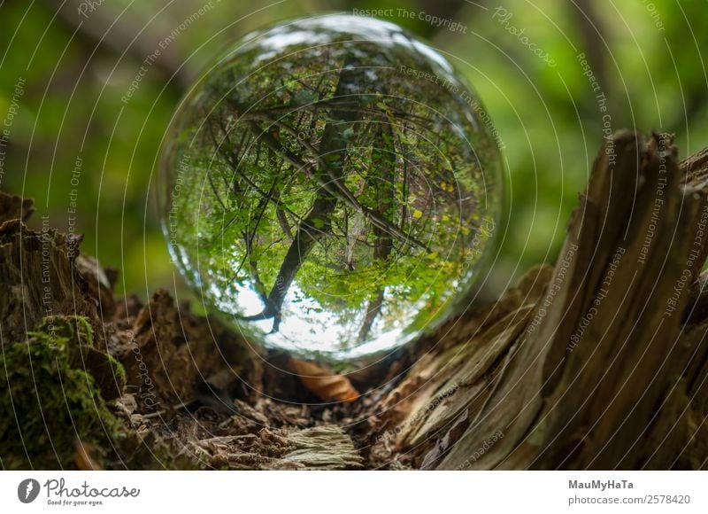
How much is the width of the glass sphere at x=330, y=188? roughly 8.0 cm
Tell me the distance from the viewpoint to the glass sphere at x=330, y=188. That's 21.9 cm.
